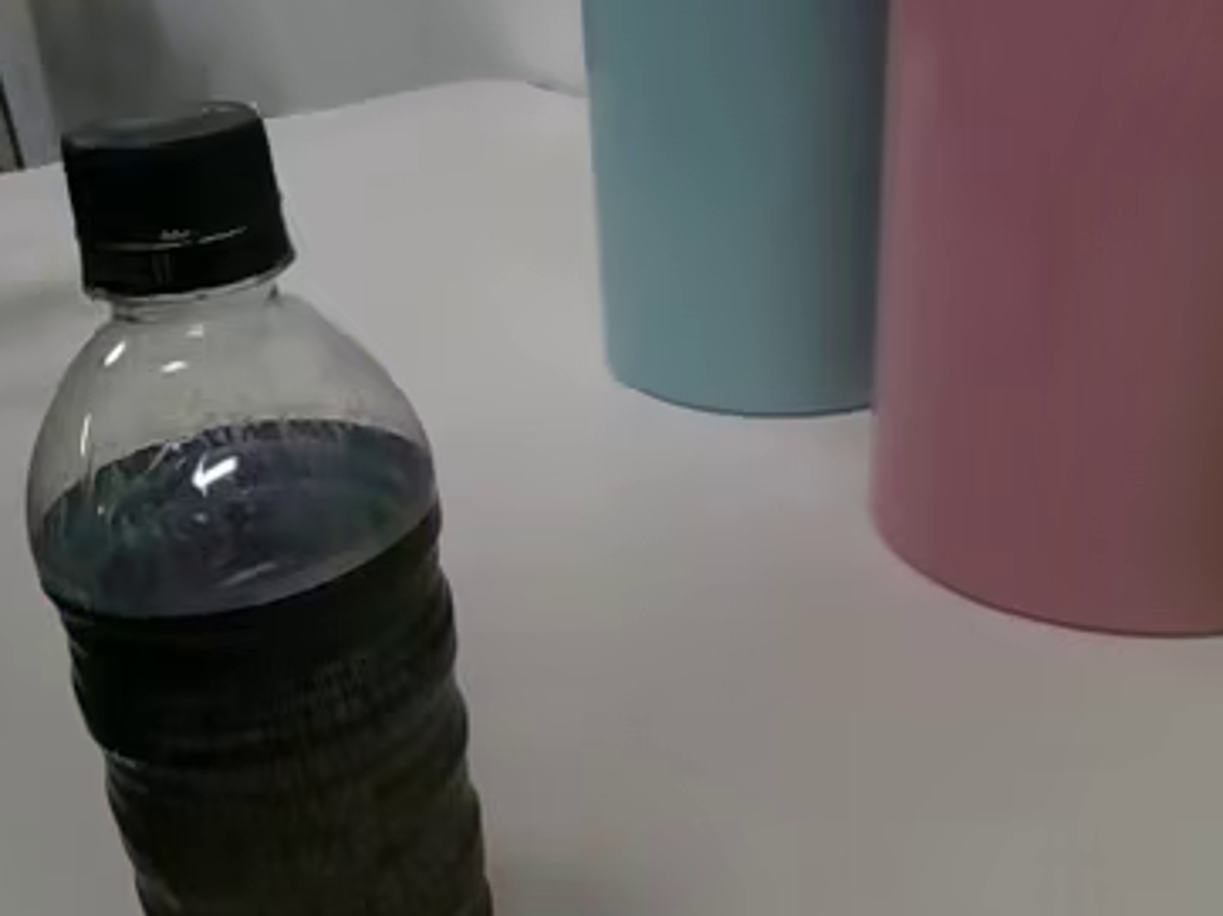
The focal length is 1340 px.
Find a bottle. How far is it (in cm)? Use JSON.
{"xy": [238, 549], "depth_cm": 19.9}
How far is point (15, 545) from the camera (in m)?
0.48
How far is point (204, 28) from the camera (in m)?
1.74
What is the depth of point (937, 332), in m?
0.37
